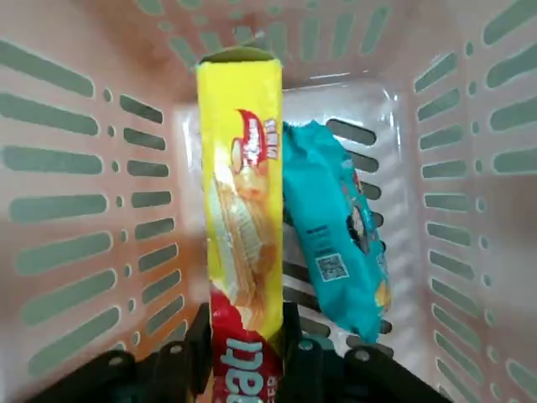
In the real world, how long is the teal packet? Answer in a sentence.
The longest visible dimension of the teal packet is 12.4 cm.
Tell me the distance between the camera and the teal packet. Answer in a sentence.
Relative to the camera, the teal packet sits at a depth of 17.0 cm.
